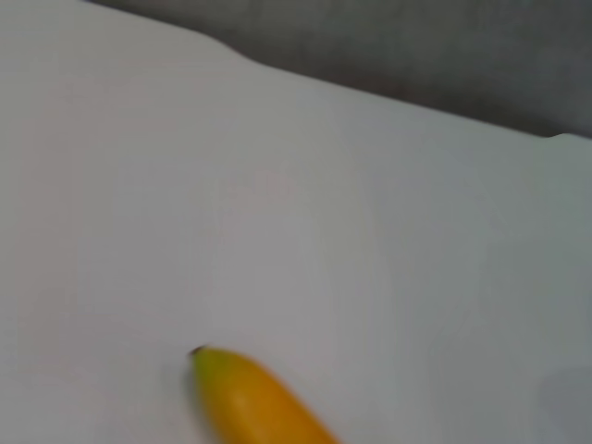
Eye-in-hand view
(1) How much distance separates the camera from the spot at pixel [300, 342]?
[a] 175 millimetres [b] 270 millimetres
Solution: [b] 270 millimetres
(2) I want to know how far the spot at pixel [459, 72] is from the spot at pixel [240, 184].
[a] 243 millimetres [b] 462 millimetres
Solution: [a] 243 millimetres
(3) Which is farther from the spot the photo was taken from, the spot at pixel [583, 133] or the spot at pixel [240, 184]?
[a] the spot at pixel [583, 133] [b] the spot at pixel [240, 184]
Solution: [a] the spot at pixel [583, 133]
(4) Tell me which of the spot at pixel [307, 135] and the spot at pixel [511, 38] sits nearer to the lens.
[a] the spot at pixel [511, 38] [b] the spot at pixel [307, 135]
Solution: [b] the spot at pixel [307, 135]
